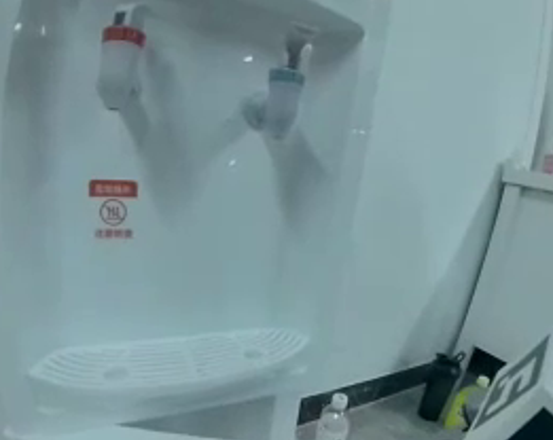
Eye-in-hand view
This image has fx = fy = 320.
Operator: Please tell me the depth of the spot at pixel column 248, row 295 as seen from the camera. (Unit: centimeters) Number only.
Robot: 29.0
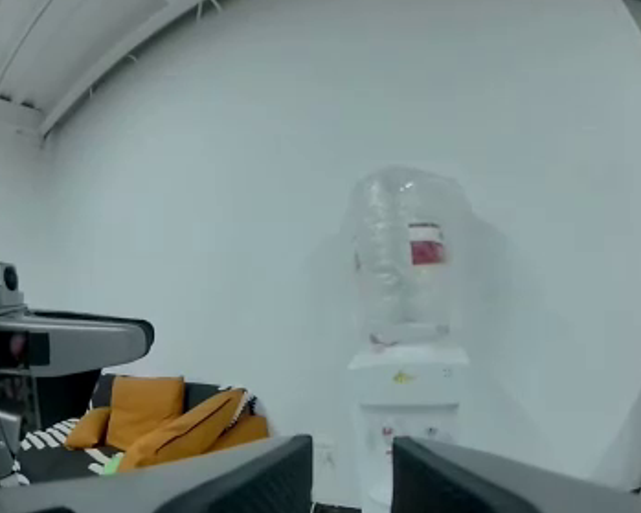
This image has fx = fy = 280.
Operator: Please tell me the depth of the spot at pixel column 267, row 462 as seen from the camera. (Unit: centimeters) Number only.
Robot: 7.3
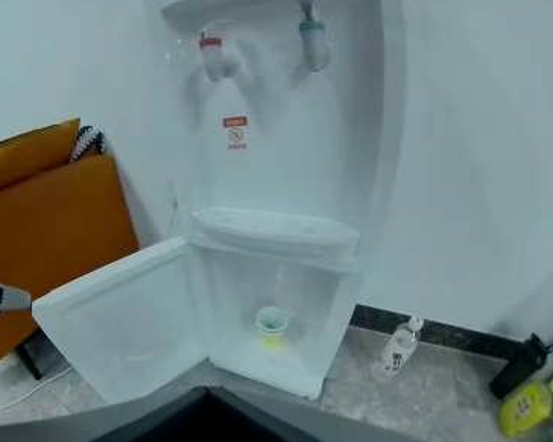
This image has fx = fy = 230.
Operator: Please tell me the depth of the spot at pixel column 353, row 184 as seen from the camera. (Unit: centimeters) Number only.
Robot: 29.9
